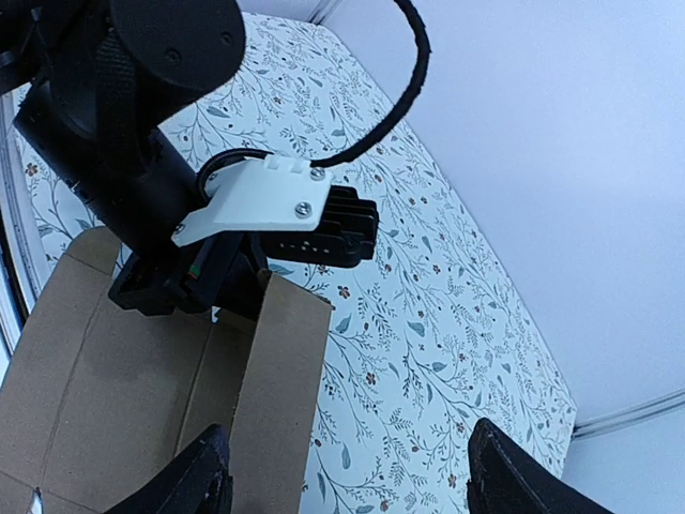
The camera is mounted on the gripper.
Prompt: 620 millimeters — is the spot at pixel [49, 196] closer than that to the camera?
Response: Yes

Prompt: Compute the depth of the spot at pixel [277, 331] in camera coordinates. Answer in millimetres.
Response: 197

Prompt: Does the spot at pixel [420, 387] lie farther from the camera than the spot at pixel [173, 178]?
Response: Yes

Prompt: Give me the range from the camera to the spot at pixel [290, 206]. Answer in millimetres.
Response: 155

